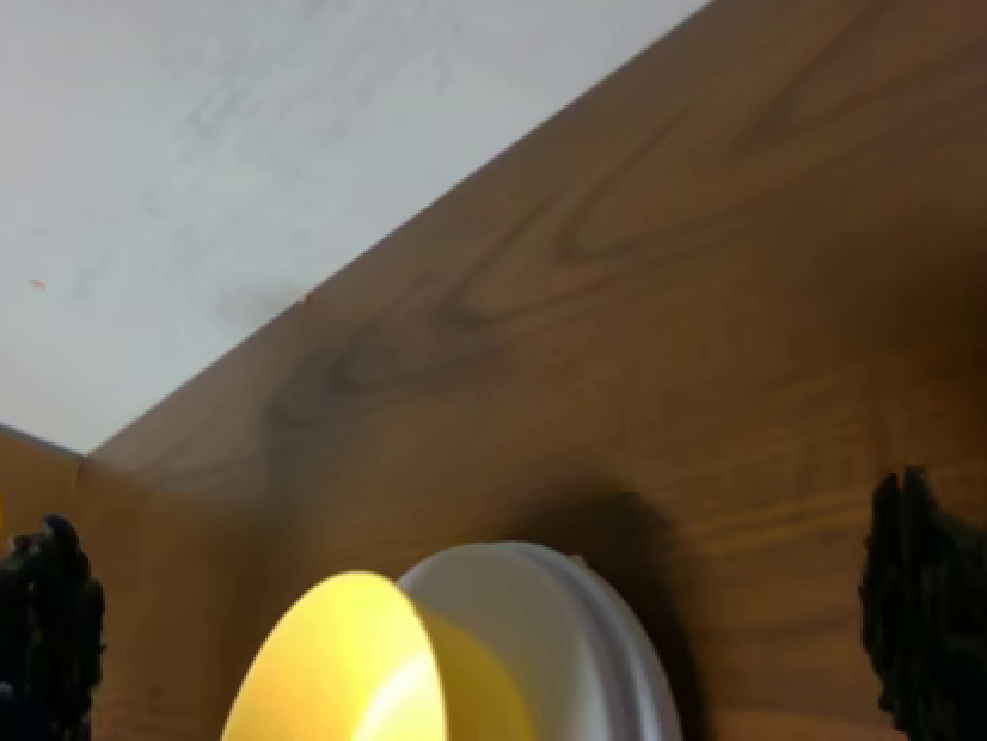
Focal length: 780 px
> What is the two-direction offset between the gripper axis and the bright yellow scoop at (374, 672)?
Go 2.9 centimetres left and 14.8 centimetres down.
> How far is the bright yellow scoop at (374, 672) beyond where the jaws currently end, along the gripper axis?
11.2 centimetres more.
